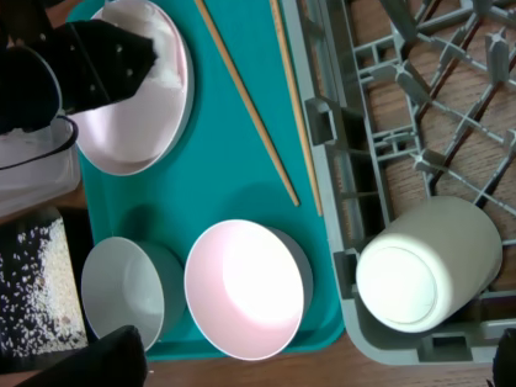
1. Set the gripper width for the white cup near [429, 264]: how wide is it? Use centimeters.
5.7
2. closest to cam between the chopstick near [243, 91] and the white cup near [429, 264]?
white cup
3. What's the length of the vector from the white cup near [429, 264] to the chopstick near [243, 91]? Use centimeters.
25.6
